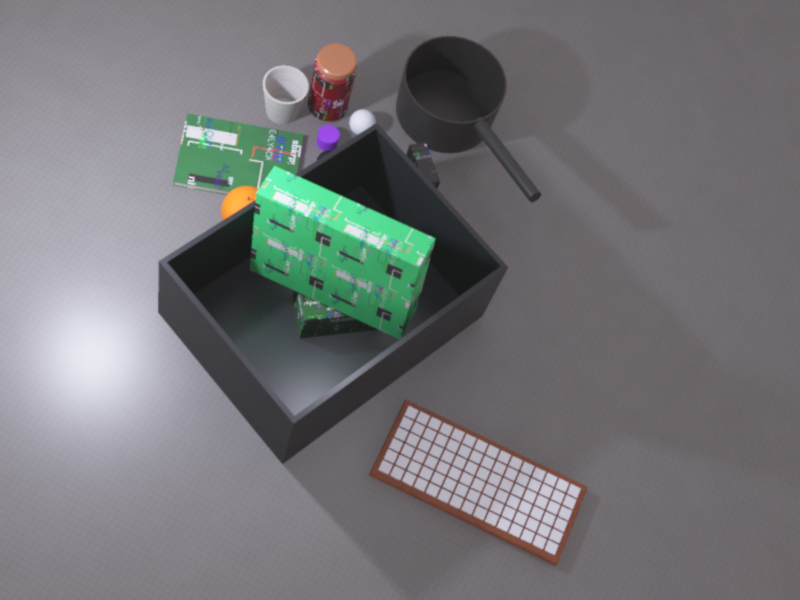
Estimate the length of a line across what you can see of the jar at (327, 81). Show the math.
Actual size ~ 6.5 cm
Opposite edges: (312, 78), (352, 86)
Size in the image = sqrt((352 - 312)**2 + (86 - 78)**2) = 41 px
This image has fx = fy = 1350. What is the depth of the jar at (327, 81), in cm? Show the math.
Depth = focal length * actual size / size in the image = 1350 * 6.5 / 41 = 214.0 cm
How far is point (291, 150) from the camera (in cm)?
216.4
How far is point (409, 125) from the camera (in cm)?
220.4
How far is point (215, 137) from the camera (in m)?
2.150
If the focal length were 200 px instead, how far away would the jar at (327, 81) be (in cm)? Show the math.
Depth = focal length * actual size / size in the image = 200 * 6.5 / 41 = 31.7 cm
